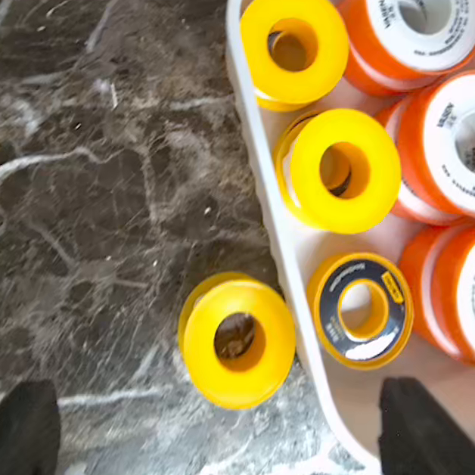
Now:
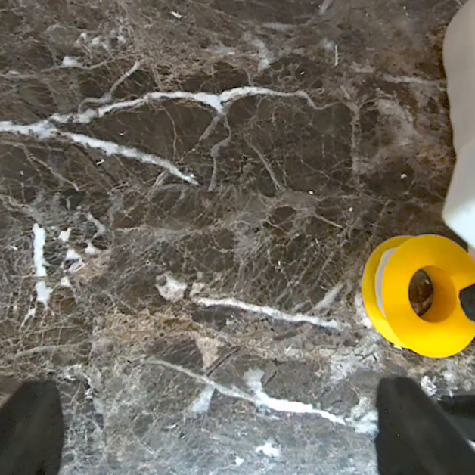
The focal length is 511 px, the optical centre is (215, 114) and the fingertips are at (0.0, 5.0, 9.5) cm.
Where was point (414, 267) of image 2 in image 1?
[218, 320]
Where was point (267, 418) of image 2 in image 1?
out of view
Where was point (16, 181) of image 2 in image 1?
out of view
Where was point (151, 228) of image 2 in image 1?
out of view
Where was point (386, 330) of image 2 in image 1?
[202, 388]
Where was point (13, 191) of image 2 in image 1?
out of view
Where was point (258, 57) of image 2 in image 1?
[23, 122]
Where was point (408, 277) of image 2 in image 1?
[212, 332]
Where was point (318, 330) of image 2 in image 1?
[139, 402]
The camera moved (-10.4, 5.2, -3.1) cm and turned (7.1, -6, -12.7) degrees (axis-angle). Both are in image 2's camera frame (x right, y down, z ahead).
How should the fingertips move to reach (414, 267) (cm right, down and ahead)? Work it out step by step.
Same point in image 1: (218, 320)
Lens distortion: small
With the camera's turn undone = (218, 320) rotated by (-7.1, 6, 12.7) degrees = (218, 399)
Parallax in x = 218 − 414 = -196 px
Pixels from centre = 218 − 215 = 3 px
Depth = (focal length × move right − pixels from centre × move ahead) ÷ parallax = (511 × (-10.4) − 3 × (-3.1)) ÷ (-196) = (-5314.4 − (-9.3)) ÷ (-196) = -5305.1 ÷ (-196) = 27.1 cm
Right of the camera ≈ 10.6 cm
Down from the camera ≈ 7.6 cm
From the fingertips = (right, down, depth) − fingertips = (10.6, 7.6, 27.1) − (0.0, 5.0, 9.5) = (10.6, 2.6, 17.6) cm
Between the fingers? no
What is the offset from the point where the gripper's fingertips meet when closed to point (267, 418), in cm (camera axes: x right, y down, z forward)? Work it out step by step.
Same point in image 1: out of view, so can't triangulate
Estimated depth ≈ 27.0 cm
Right of the camera ≈ 2.8 cm
Down from the camera ≈ 15.1 cm
From the fingertips = (right, down, depth) − fingertips = (2.8, 15.1, 27.0) − (0.0, 5.0, 9.5) = (2.8, 10.1, 17.5) cm
Between the fingers? no
